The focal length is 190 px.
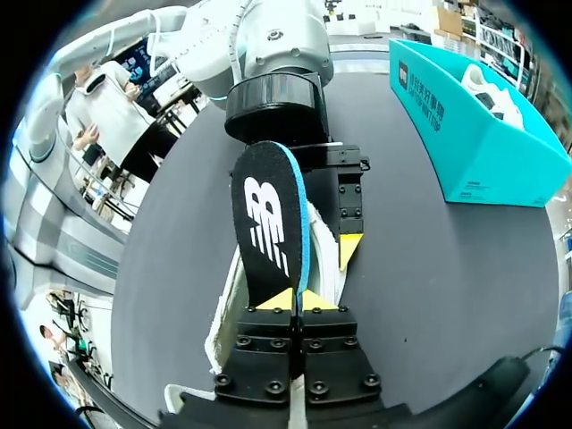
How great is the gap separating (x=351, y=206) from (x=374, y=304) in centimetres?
10.4

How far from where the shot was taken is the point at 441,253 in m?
0.168

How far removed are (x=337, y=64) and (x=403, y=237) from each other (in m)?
0.662

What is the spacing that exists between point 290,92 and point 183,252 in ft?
0.908

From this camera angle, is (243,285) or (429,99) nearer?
(243,285)

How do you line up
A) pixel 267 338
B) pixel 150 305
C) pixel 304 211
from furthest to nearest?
pixel 150 305 > pixel 304 211 > pixel 267 338

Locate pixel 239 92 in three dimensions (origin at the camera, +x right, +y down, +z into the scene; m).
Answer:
(-0.037, -0.079, 0.093)

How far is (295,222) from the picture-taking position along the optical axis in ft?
0.328

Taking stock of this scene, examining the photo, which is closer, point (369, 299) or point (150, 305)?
point (369, 299)

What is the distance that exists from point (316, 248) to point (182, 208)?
29.6 centimetres

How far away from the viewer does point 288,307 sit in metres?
0.088

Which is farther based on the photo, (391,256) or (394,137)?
(394,137)

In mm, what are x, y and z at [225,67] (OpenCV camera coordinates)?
(-95, -199, 170)

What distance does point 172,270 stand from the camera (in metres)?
0.249

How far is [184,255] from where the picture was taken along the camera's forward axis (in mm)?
256

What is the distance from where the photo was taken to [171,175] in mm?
387

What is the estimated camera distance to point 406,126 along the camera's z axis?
26.9 cm

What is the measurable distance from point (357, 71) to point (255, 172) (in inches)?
23.06

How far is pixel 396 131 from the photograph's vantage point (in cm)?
26.8

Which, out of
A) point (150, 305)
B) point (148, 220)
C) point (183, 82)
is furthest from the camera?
point (183, 82)

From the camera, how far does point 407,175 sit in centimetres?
22.4

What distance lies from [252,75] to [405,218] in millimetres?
235

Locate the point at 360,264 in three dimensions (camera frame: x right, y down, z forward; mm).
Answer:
(67, 48, 190)
